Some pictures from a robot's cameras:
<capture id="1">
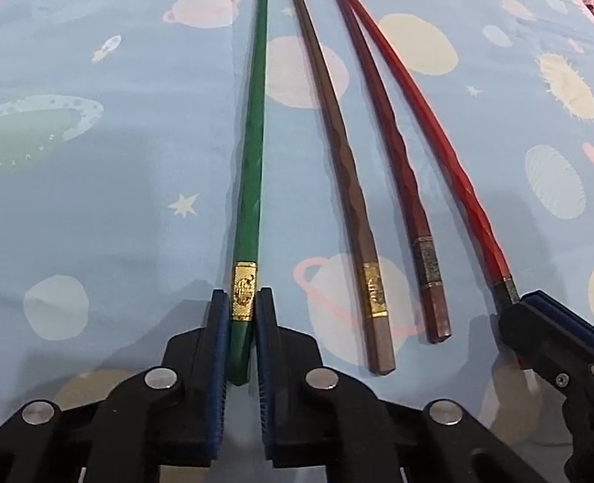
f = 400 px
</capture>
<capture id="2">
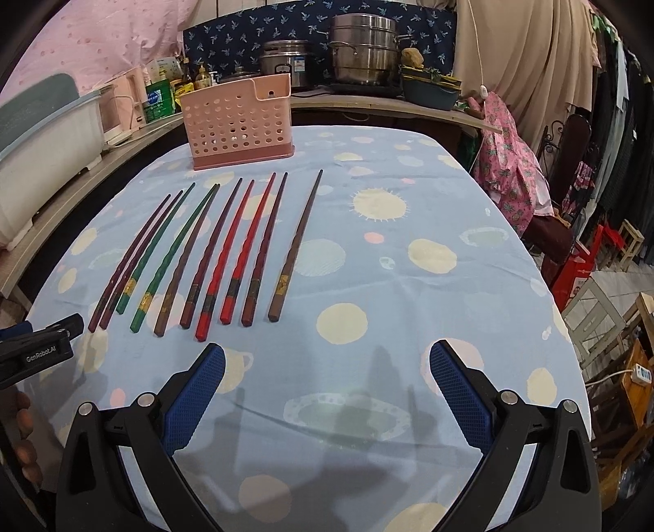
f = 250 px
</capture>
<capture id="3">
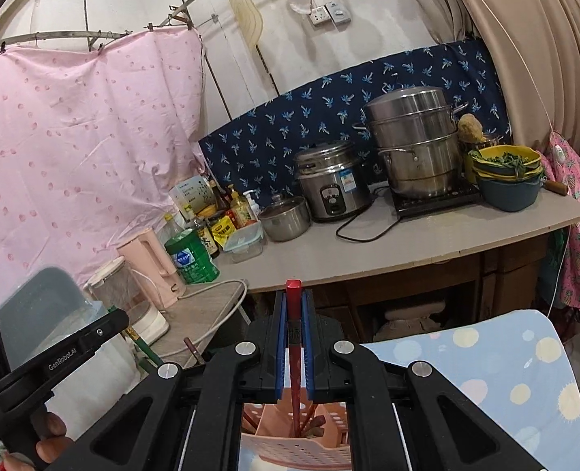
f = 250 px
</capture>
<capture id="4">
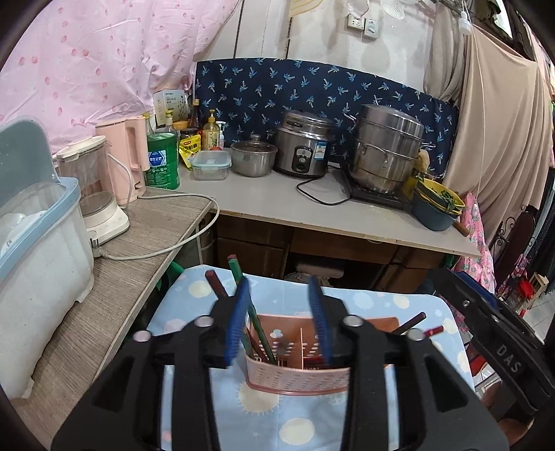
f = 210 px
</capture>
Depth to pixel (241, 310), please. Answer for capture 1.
Somewhere near 5.1 in.

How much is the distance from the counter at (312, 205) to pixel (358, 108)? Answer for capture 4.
Around 24.1 in, point to point.

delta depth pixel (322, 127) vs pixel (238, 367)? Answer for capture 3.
Pixel (322, 127) sits 36.3 in further back.

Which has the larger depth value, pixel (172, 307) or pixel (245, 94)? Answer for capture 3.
Pixel (245, 94) is further away.

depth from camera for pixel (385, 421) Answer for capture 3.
1.7 in or so.

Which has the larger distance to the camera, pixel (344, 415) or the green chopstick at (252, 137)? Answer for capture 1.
The green chopstick at (252, 137) sits farther back.

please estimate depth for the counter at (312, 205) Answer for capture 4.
Approximately 27.3 in.

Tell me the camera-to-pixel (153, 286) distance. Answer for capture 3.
Looks like 25.7 in.

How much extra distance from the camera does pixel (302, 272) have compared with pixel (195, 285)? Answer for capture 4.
27.9 in behind.

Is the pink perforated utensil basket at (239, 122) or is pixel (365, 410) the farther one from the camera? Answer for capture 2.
The pink perforated utensil basket at (239, 122) is more distant.

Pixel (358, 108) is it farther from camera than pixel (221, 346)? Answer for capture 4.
Yes.

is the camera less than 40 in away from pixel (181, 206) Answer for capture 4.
Yes.

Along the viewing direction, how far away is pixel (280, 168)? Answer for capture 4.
Somewhere near 33.9 in.

